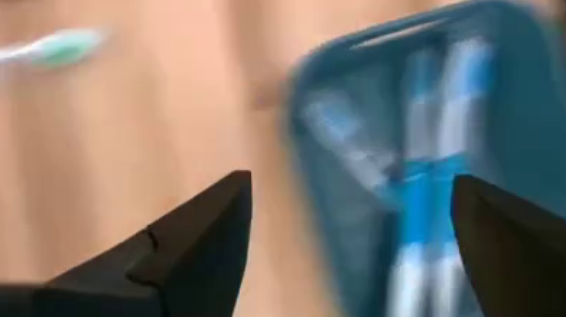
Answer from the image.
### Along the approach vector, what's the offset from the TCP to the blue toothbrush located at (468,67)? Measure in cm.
18.4 centimeters or so.

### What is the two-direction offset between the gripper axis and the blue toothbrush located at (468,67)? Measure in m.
Move the gripper 0.087 meters to the right and 0.020 meters down.

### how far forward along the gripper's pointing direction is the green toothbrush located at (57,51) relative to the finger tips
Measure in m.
Approx. 0.160 meters.

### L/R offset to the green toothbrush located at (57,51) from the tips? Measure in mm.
Probably 153 millimeters to the left.

